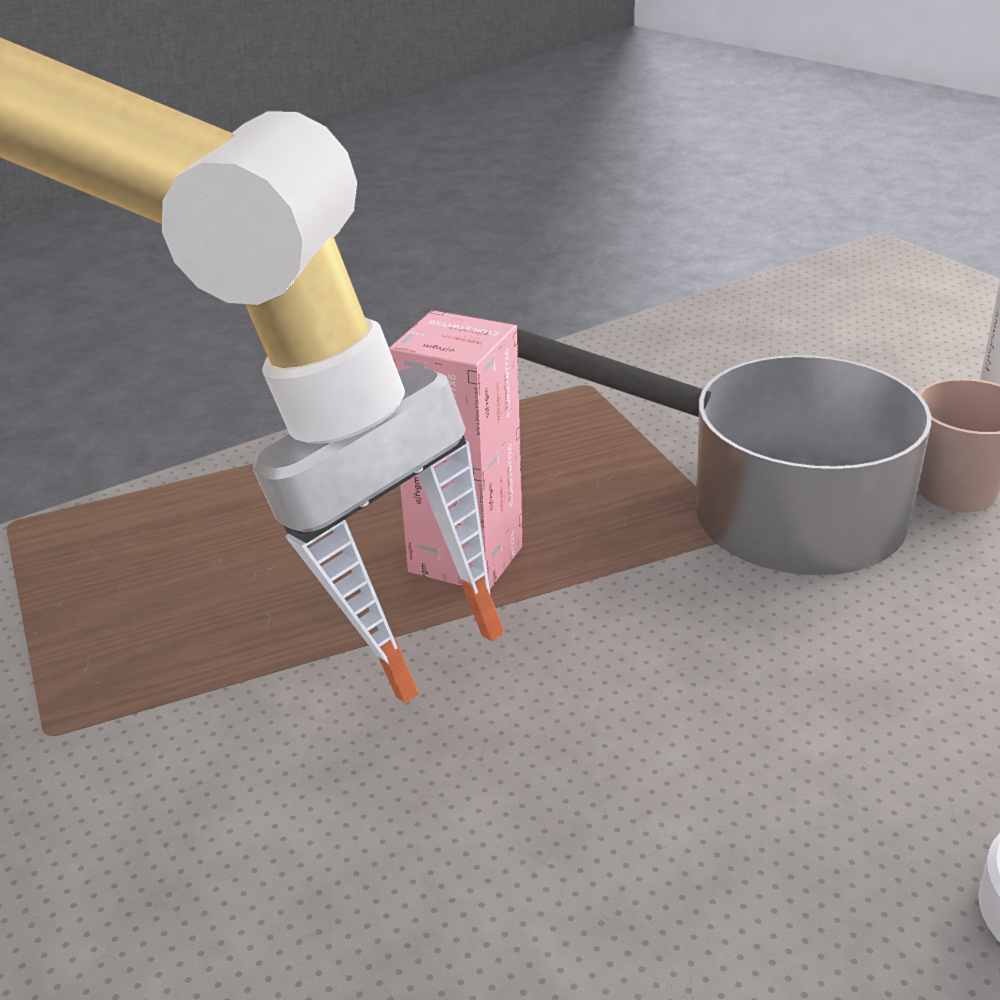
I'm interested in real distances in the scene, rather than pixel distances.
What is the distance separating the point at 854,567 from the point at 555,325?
179.8 cm

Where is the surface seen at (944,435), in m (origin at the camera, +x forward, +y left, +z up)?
(0.969, -0.337, 0.049)

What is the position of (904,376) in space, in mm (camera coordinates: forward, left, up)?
(1192, -377, 115)

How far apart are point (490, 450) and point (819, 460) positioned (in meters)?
0.328

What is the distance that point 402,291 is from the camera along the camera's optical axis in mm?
2854

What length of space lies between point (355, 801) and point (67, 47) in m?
2.961

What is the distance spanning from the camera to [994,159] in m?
3.434

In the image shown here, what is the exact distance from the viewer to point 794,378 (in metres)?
1.038

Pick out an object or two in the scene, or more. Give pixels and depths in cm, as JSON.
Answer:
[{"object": "pot", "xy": [791, 428], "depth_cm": 106.2}]

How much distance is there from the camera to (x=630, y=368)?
0.998 m

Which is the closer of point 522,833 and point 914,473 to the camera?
point 522,833

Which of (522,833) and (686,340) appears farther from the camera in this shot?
(686,340)

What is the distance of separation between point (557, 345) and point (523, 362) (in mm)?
231

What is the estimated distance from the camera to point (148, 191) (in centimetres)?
56.4

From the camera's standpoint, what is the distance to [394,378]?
2.025 feet

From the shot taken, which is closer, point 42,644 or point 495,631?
point 495,631

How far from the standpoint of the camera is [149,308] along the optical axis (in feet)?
9.258

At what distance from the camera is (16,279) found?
2.977 meters
